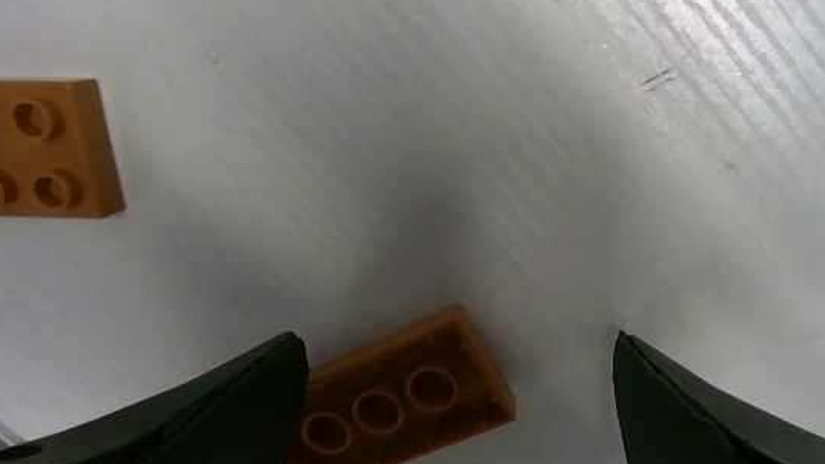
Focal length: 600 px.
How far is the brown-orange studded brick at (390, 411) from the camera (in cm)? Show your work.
Actual size ~ 3.2 cm
Endpoints: (362, 348), (412, 458)
Apparent size = sqrt((412 - 362)**2 + (458 - 348)**2) = 121 px
Distance = focal length * actual size / apparent size = 600 * 3.2 / 121 = 15.9 cm
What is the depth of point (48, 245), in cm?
15.4
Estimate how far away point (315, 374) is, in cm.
15.7
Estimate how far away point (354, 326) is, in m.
0.16
